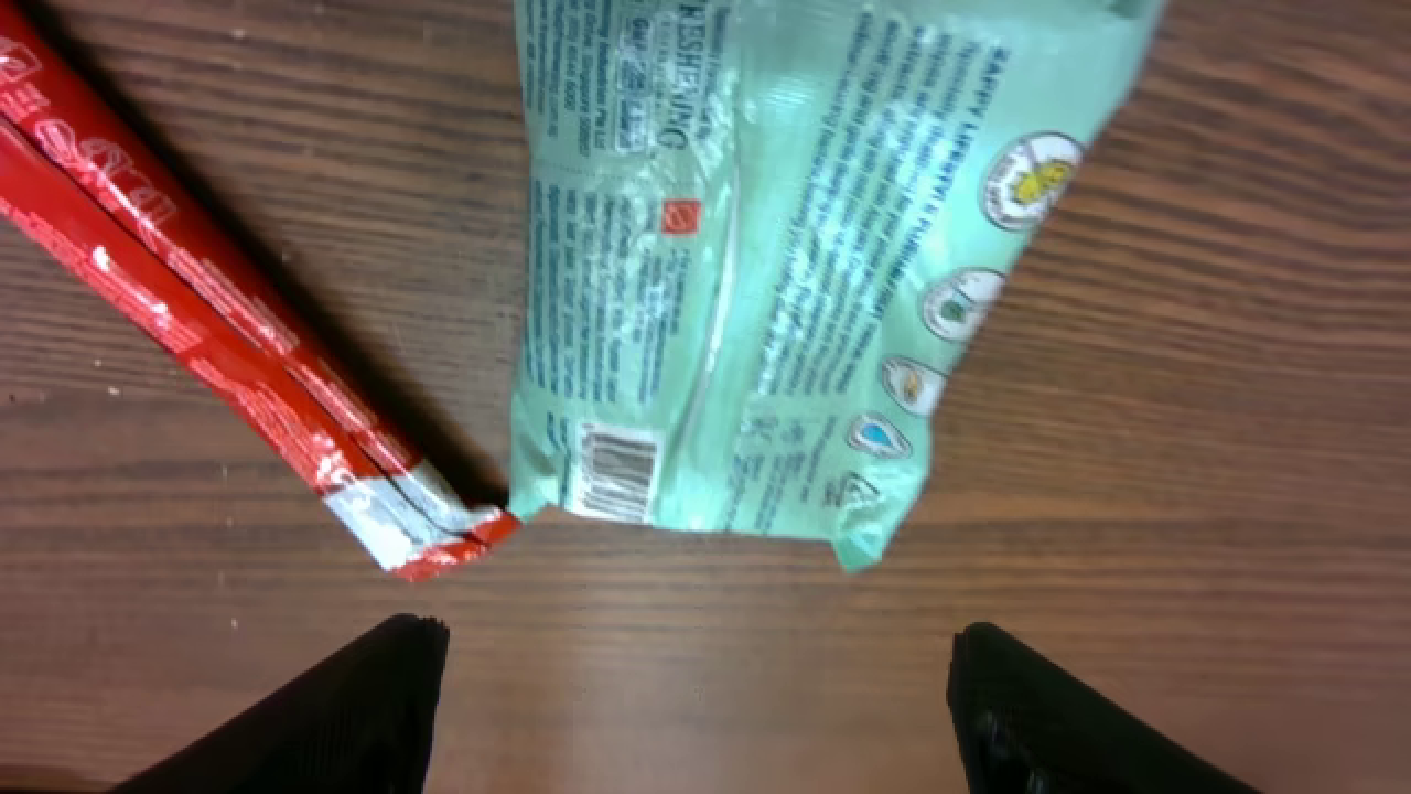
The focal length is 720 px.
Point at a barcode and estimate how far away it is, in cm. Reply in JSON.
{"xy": [614, 488], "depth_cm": 13.9}
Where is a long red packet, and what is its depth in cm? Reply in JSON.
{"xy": [95, 199], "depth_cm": 11.0}
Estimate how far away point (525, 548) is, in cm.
17.8
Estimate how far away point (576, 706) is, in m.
0.224
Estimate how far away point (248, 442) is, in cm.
15.6
